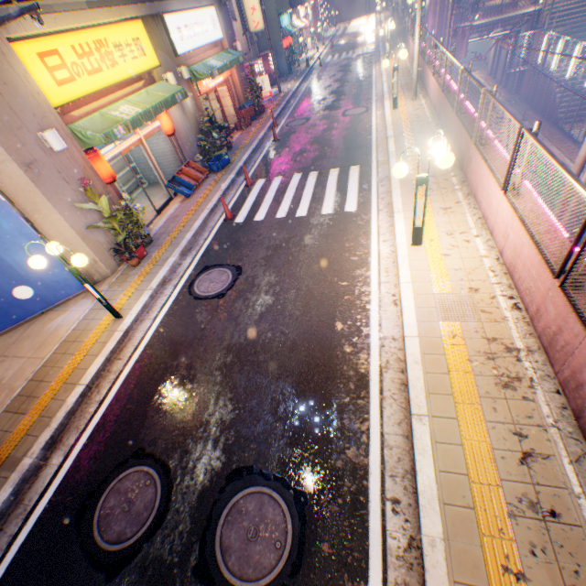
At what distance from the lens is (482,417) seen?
4.02 m

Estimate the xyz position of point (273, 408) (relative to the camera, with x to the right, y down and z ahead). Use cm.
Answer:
(-34, 198, 501)

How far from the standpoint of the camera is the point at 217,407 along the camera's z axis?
525 cm

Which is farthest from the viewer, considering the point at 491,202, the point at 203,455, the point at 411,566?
the point at 491,202

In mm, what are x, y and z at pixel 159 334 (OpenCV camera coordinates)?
(-3140, 982, 6906)

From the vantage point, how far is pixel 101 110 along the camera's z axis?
8.87 metres

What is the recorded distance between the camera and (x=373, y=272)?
22.3ft

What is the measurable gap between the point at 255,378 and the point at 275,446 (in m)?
1.29

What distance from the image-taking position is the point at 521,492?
341 centimetres

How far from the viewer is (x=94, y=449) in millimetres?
5207

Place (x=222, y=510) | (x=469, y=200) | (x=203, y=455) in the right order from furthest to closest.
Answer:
(x=469, y=200) > (x=203, y=455) > (x=222, y=510)

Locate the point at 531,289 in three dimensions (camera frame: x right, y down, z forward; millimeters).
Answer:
(3867, -52, 4750)

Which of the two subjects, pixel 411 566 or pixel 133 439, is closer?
pixel 411 566

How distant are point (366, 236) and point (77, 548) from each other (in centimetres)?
807

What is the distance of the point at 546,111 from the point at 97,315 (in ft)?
106

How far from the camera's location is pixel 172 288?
8.05 metres

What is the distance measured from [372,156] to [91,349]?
1110 centimetres

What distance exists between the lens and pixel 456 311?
532 cm

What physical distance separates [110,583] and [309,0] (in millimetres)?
45205

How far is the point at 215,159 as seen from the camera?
1356cm

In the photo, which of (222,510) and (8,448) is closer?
(222,510)

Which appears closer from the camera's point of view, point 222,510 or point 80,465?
point 222,510

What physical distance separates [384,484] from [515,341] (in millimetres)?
3049
